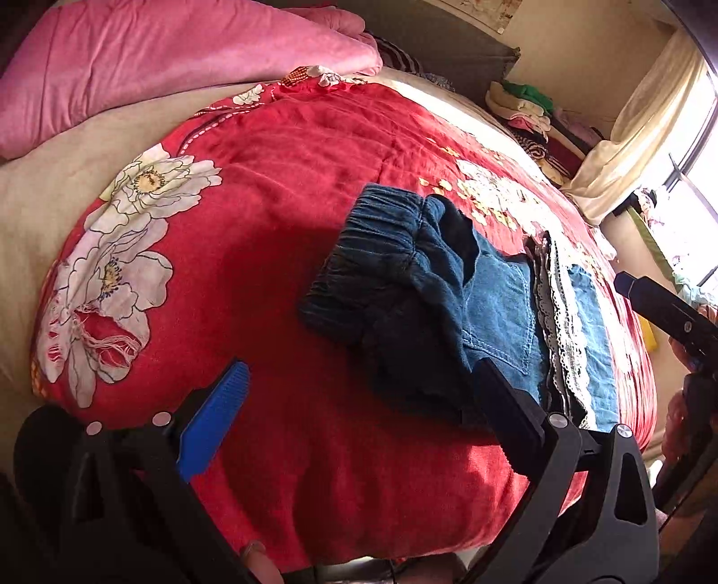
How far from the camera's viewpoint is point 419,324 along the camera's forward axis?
118mm

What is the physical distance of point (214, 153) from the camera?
0.217 metres

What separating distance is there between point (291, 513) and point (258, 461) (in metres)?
0.032

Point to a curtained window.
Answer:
[651, 112]

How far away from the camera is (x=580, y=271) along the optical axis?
0.271 m

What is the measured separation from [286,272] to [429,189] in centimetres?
20.7

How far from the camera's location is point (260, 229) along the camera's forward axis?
0.563 ft

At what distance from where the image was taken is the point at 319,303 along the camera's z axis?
0.143 m

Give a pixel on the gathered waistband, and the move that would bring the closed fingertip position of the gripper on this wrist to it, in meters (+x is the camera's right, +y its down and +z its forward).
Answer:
[373,243], offset (0.007, -0.055, -0.004)

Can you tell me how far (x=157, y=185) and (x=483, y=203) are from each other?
36.3cm

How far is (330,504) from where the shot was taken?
0.104 meters

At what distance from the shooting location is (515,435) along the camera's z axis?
0.227ft

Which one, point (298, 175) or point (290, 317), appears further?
point (298, 175)

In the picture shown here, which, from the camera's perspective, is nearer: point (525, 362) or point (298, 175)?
point (525, 362)

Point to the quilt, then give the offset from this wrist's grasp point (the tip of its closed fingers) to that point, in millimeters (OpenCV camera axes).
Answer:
(269, 202), offset (-64, -96, 59)

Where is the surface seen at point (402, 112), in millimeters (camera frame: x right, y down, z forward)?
(85, -338, 455)

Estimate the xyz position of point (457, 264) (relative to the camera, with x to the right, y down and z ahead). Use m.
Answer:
(0.050, -0.011, 0.135)

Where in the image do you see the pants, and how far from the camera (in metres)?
(449, 292), 0.116 metres

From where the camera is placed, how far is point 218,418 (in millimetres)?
79

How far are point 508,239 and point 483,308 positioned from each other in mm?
187

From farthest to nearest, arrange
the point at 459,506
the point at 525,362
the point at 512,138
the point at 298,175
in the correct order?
the point at 512,138
the point at 298,175
the point at 525,362
the point at 459,506
